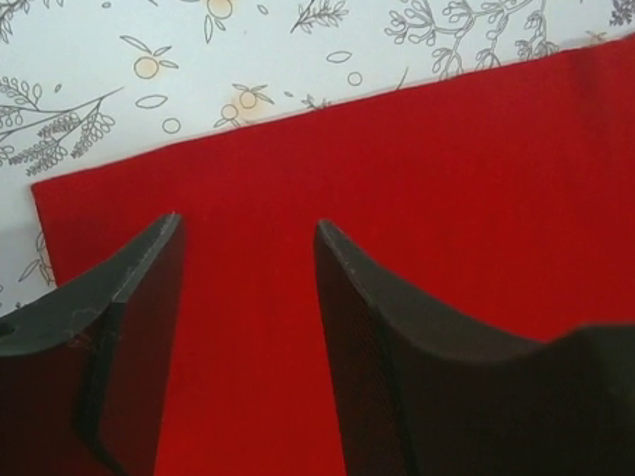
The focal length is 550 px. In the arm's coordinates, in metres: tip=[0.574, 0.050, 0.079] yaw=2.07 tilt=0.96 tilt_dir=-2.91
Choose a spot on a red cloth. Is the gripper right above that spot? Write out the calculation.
Red cloth: pixel (537, 193)
Going straight down, the gripper lands at: (190, 217)
Offset right in the picture ≈ 0.166 m
Offset up in the picture ≈ 0.008 m
Picture right, in the arm's axes = (cos(yaw), sin(yaw)) = (cos(2.07), sin(2.07)) = (-0.479, 0.878)
Picture up, in the arm's axes = (-sin(yaw), cos(yaw)) = (-0.878, -0.479)
Move = offset right × picture right + offset up × picture up = 0.166 × (-0.479, 0.878) + 0.008 × (-0.878, -0.479) = (-0.087, 0.142) m
New position = tip + move = (0.574, 0.050) + (-0.087, 0.142) = (0.487, 0.192) m
Length of the move = √((-0.087)² + 0.142²) = 0.167 m
Lined up (within 0.02 m)? 0.167 ≥ 0.02, so no
